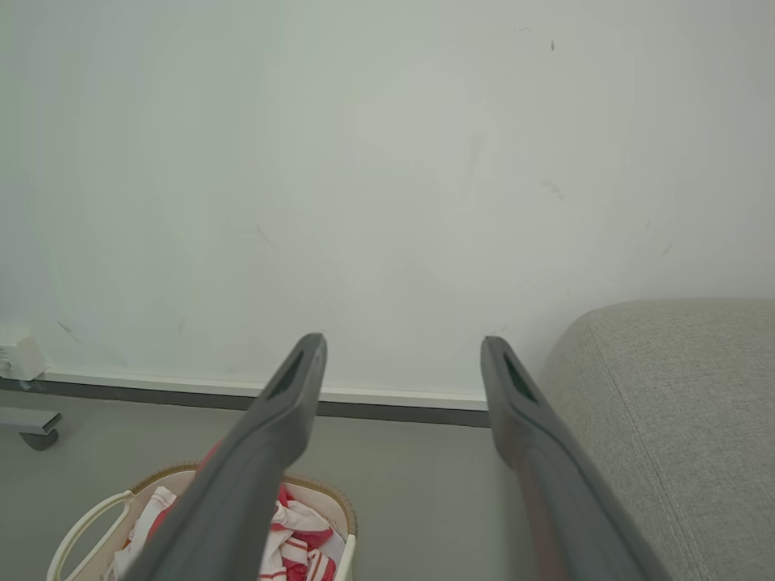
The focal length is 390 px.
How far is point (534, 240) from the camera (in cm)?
55.5
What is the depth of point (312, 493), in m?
0.480
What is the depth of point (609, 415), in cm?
32.6
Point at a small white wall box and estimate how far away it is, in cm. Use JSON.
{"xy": [12, 348], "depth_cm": 76.2}
